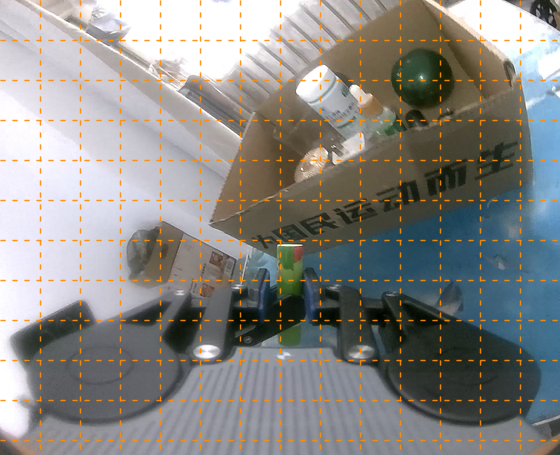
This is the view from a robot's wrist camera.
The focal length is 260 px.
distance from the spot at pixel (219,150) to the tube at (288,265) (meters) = 1.112
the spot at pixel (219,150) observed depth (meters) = 1.156
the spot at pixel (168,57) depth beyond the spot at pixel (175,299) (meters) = 1.851
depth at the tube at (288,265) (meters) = 0.136
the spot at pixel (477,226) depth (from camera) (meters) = 0.174
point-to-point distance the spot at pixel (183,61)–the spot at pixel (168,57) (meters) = 0.174
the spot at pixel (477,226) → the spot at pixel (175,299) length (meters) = 0.218
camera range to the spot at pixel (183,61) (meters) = 1.945
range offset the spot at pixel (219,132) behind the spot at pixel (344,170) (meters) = 1.019
